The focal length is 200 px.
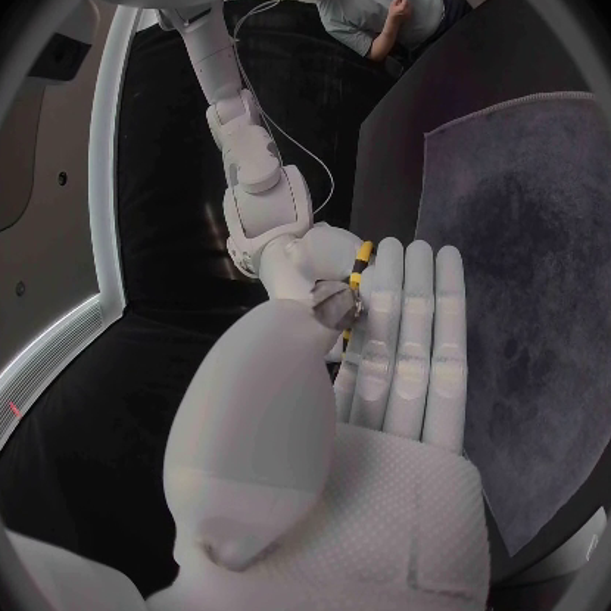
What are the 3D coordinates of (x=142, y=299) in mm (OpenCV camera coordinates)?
(-1343, -63, 1324)

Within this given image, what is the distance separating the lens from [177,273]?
1.29m

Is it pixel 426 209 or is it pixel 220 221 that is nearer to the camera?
pixel 426 209

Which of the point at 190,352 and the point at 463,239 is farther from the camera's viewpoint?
the point at 190,352

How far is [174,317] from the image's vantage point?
1.27 meters

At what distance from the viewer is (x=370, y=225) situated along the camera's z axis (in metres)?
0.53

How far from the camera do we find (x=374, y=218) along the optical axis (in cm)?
49.2

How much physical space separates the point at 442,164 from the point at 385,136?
0.27 metres

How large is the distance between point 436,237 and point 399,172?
17.7 cm

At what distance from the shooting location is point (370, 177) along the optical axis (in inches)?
20.61

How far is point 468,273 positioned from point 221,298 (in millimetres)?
1429

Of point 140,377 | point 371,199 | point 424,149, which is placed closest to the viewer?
point 424,149

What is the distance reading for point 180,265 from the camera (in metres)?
1.27

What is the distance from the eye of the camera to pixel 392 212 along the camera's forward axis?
1.271 ft

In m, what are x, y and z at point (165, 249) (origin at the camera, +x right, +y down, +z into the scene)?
(-1.006, -0.339, 1.222)

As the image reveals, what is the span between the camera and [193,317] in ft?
4.22

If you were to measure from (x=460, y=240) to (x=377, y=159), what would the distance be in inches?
14.71

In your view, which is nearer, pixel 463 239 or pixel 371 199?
pixel 463 239

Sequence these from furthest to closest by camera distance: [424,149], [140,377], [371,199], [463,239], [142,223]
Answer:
[142,223]
[140,377]
[371,199]
[424,149]
[463,239]

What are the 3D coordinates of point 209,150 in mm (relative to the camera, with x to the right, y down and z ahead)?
(-581, -767, 1018)

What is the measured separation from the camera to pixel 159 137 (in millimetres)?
935

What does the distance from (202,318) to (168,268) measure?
1.366ft

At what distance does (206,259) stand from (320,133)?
3.149 feet
